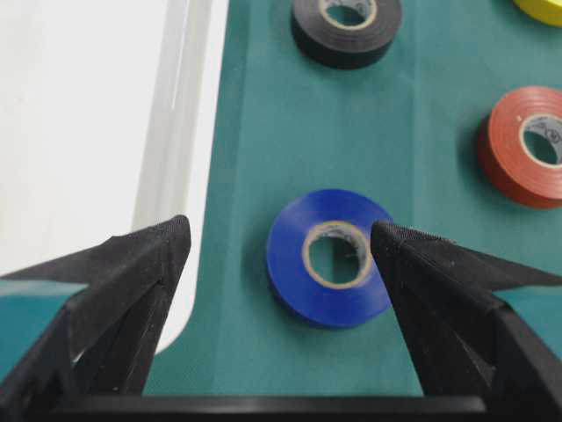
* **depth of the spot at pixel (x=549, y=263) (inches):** 12.7
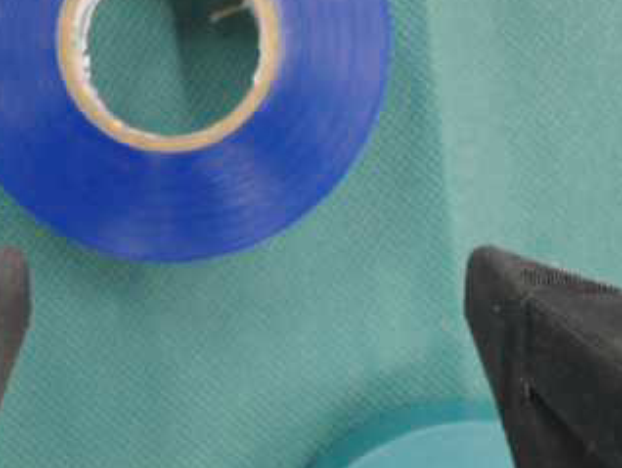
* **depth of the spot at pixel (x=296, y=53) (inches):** 8.2
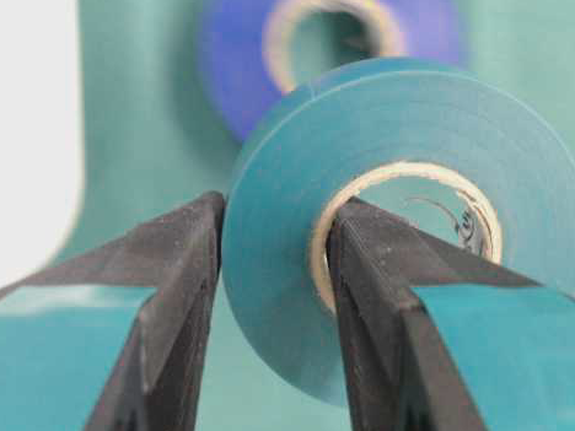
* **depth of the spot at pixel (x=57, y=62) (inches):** 7.6
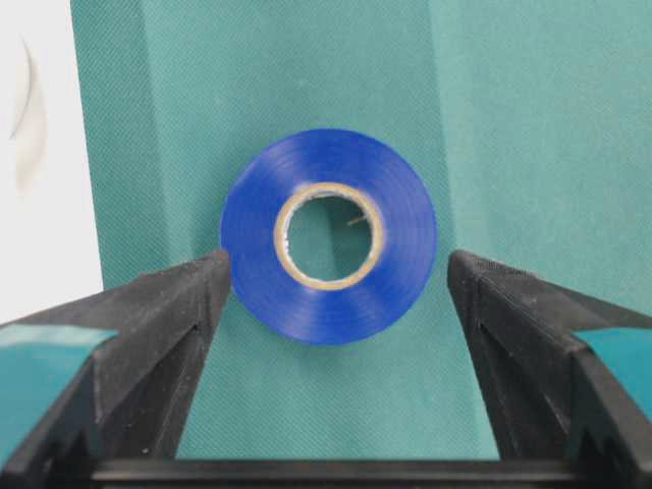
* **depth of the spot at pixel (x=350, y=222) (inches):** 9.5
